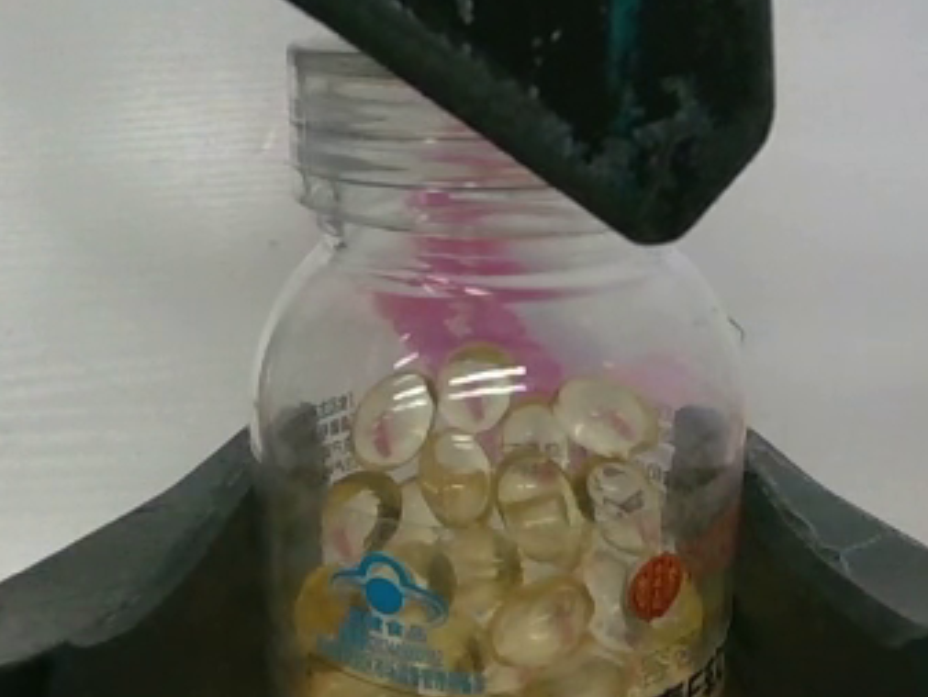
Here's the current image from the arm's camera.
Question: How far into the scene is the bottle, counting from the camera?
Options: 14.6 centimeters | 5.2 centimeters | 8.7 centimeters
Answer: 8.7 centimeters

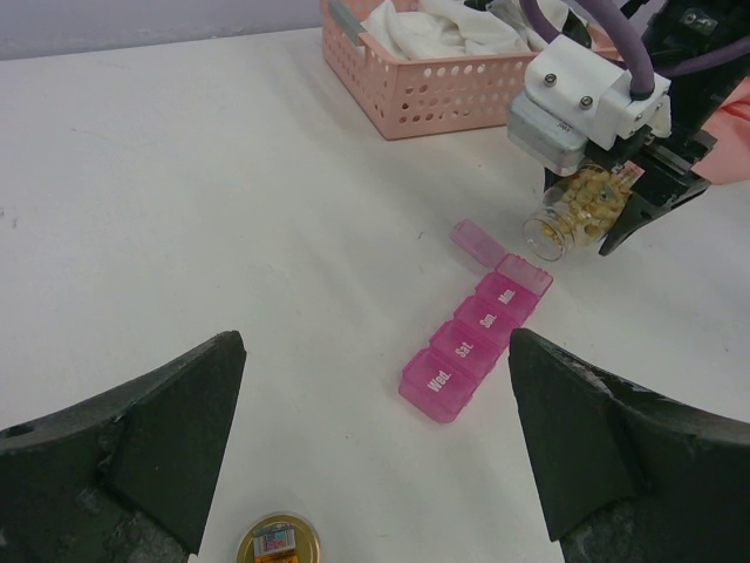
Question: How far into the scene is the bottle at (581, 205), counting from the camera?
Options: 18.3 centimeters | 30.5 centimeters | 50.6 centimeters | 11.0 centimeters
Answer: 30.5 centimeters

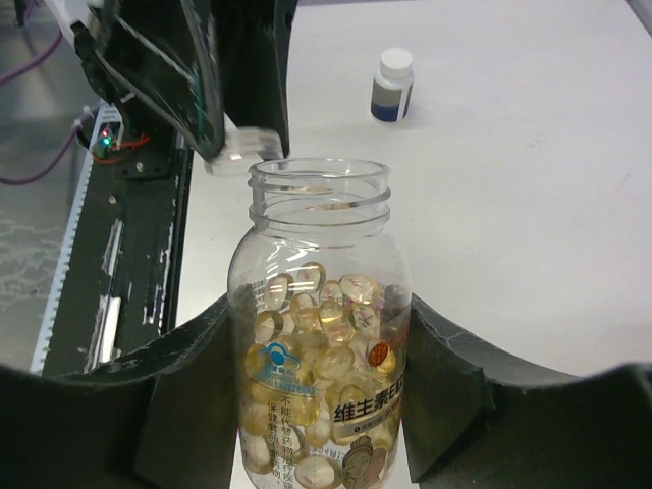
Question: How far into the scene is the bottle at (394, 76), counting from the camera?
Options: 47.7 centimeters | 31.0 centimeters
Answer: 47.7 centimeters

